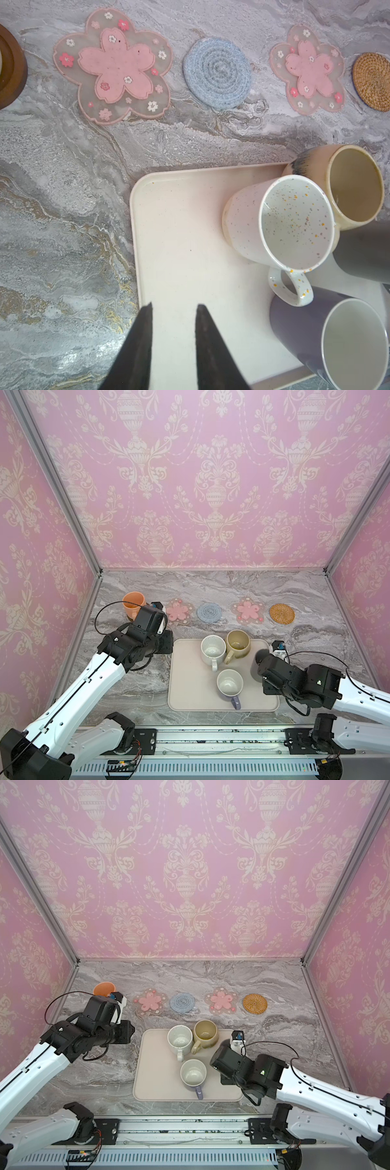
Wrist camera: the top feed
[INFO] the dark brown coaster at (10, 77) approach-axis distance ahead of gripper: 0.220 metres
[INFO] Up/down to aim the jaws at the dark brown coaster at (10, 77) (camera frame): up
